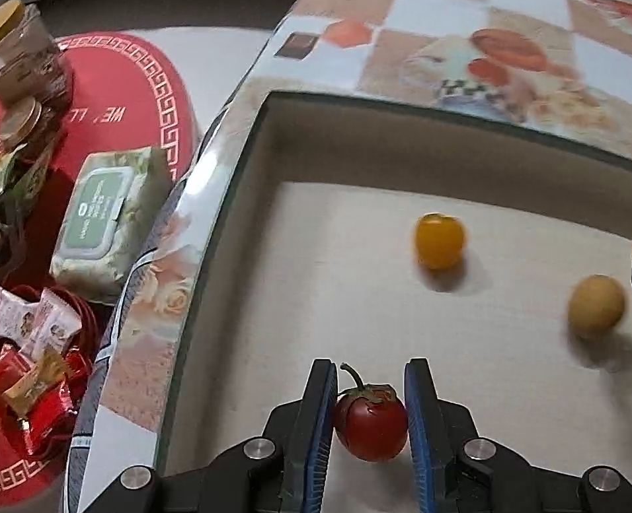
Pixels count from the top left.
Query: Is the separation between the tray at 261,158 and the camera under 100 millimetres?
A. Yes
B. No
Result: B
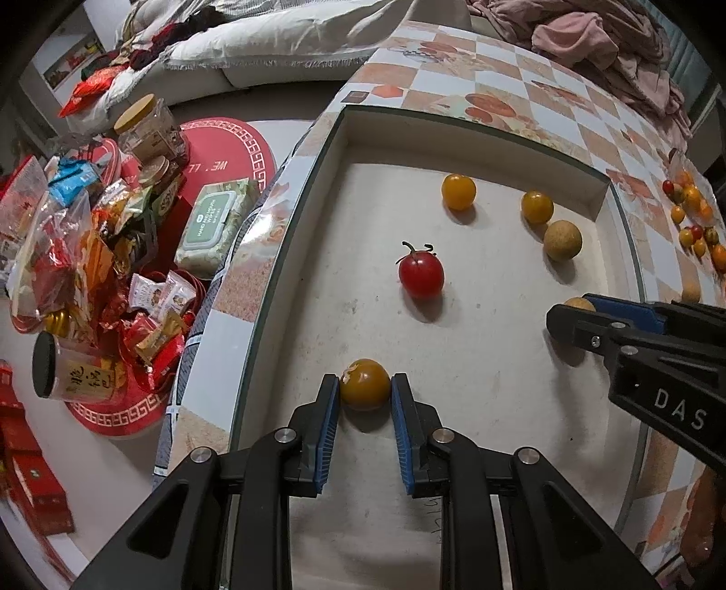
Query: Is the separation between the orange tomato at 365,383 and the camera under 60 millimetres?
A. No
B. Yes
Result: A
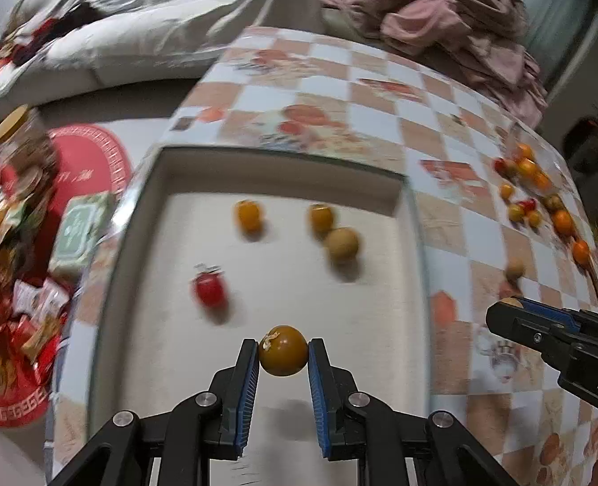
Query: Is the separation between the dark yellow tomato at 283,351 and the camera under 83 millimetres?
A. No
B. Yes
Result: A
